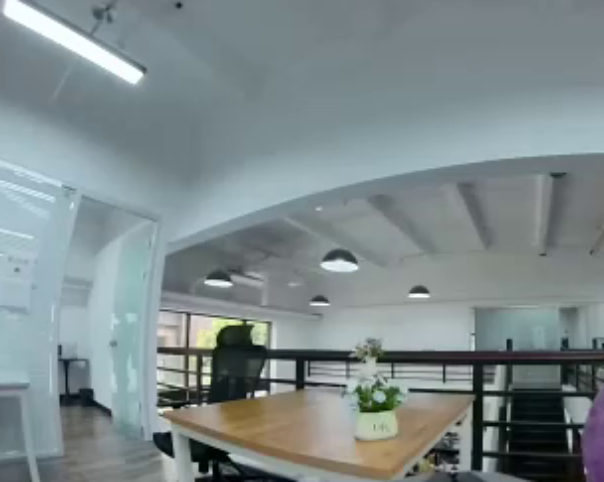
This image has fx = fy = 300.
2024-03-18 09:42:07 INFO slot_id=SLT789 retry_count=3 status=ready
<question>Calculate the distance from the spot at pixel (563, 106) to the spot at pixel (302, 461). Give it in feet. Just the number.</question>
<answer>7.3</answer>
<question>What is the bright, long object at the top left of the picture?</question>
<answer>A ceiling strip light</answer>
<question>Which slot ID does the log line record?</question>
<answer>The log line records slot ID SLT789.</answer>
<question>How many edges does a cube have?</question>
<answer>Twelve edges</answer>
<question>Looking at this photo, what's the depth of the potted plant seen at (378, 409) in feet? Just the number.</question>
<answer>2.3</answer>
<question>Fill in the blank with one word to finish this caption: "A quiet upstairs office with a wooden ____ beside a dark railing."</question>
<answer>Table</answer>
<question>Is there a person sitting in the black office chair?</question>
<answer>No, the chair is empty.</answer>
